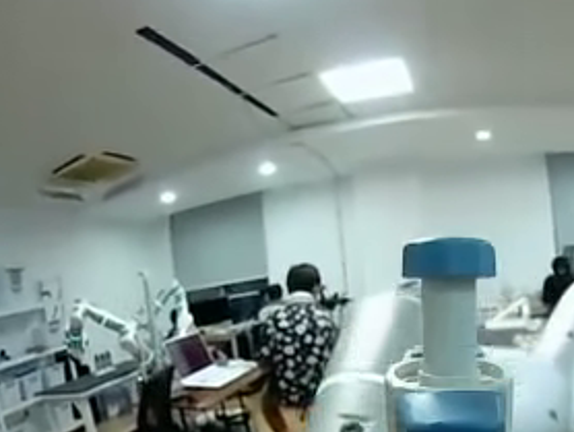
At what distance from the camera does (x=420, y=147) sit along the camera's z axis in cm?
475.0

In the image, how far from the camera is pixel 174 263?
21.906ft

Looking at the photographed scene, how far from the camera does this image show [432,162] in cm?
522.8

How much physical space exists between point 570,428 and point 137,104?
10.781 ft

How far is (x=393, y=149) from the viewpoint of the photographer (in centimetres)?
475.1

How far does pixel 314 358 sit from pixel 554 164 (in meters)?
4.13

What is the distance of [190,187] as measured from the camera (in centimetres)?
535.7

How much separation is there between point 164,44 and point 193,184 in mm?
3009

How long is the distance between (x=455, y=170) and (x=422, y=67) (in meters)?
2.44

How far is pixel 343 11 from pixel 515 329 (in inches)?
82.99

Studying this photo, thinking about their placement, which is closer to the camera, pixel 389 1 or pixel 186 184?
pixel 389 1

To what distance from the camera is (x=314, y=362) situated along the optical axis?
7.838 ft

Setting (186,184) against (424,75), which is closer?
(424,75)

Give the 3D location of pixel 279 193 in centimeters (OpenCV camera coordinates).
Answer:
(-10.9, -31.1, 603.4)

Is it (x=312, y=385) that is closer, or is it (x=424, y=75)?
(x=312, y=385)

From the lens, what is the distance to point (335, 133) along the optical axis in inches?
161.29

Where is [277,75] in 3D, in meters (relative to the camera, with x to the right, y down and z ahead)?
(-0.130, -1.007, 3.065)

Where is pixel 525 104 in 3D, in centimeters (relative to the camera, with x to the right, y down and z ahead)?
(198.0, -111.7, 345.0)

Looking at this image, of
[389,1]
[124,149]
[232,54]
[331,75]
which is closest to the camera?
[389,1]

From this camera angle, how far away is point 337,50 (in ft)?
9.07

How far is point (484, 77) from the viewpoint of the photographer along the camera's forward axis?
3132 mm

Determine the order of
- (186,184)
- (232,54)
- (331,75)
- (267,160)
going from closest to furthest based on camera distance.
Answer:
1. (232,54)
2. (331,75)
3. (267,160)
4. (186,184)

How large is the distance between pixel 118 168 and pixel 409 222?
3399 mm
